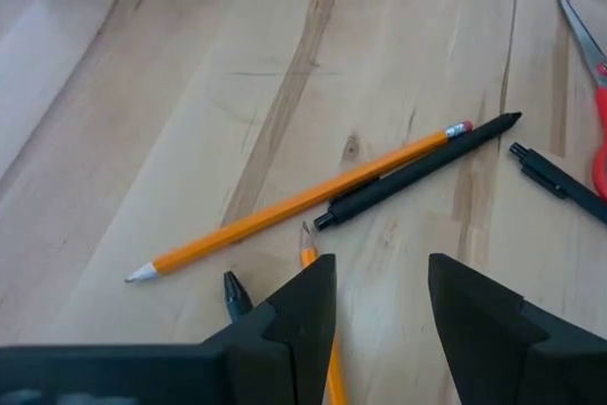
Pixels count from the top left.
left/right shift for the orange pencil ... 4 cm left
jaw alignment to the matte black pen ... 3 cm right, then 1 cm up
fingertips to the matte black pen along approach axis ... 9 cm
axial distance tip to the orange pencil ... 6 cm
